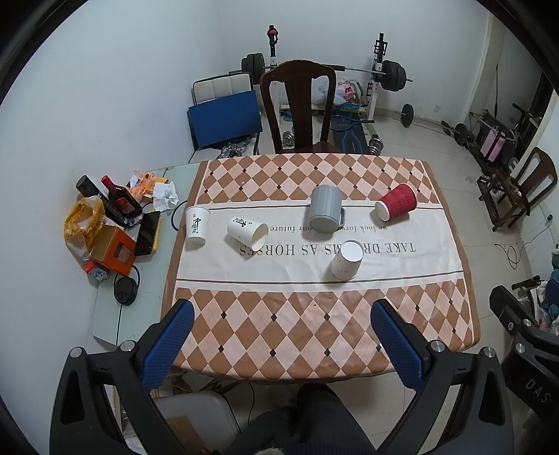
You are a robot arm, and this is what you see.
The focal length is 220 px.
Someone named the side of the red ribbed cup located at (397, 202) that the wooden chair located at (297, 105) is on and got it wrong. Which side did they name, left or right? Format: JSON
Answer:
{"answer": "right"}
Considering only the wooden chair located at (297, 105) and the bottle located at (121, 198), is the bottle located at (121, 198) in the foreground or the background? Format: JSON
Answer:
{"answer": "the foreground"}
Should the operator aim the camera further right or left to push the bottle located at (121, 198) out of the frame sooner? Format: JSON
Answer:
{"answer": "right"}
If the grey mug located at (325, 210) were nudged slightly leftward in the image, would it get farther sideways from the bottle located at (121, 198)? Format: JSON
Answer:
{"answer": "no"}
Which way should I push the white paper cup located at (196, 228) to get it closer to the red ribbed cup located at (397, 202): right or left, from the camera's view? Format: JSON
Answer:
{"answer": "right"}
